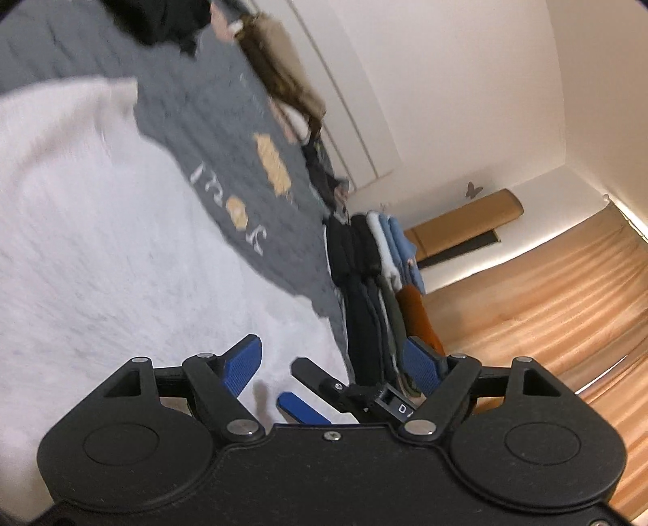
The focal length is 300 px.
please estimate depth for the spot at pixel 440,94
(A) 1.61 m (B) 0.92 m
=> (A)
What is the distance between the spot at pixel 555,362 and the spot at pixel 503,164, measured point to point?
(A) 15.26 m (B) 3.35 m (C) 7.15 m (D) 1.57 m
=> (D)
Which has the larger distance to the camera, the spot at pixel 467,202 or the spot at pixel 555,362?
(A) the spot at pixel 467,202 (B) the spot at pixel 555,362
=> (A)
what depth is the spot at pixel 543,141 at
(A) 4.00 m (B) 1.90 m (C) 8.45 m
=> (B)
Give the depth of the spot at pixel 503,164 relative to the camera.
(A) 2.04 m (B) 4.26 m (C) 8.91 m
=> (A)
What's the camera depth reading for the spot at pixel 535,297?
(A) 0.69 m (B) 0.14 m (C) 1.50 m (D) 0.32 m
=> (C)
how far away is the spot at pixel 508,166 from the camera in this shot
(A) 1.38 m (B) 2.06 m
=> (B)
